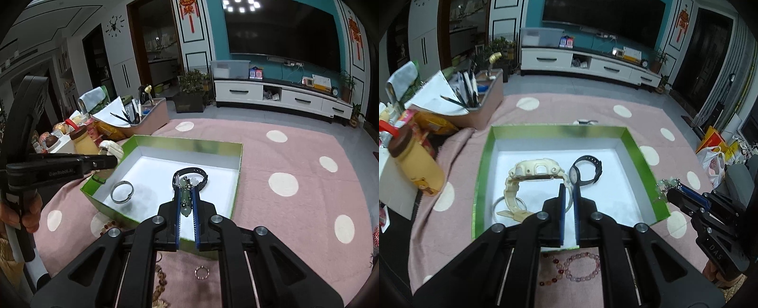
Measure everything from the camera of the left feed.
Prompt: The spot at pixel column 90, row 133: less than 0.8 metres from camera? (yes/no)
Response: Yes

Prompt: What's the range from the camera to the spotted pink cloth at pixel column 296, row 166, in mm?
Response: ~291 millimetres

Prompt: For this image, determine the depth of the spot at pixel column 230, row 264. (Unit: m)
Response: ~0.043 metres

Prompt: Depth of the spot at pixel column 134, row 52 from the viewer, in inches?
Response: ~80.3 inches

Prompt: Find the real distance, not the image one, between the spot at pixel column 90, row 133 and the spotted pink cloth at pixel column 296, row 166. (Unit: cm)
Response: ~63.2 centimetres

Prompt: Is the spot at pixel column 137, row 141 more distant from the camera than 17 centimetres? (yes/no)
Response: Yes

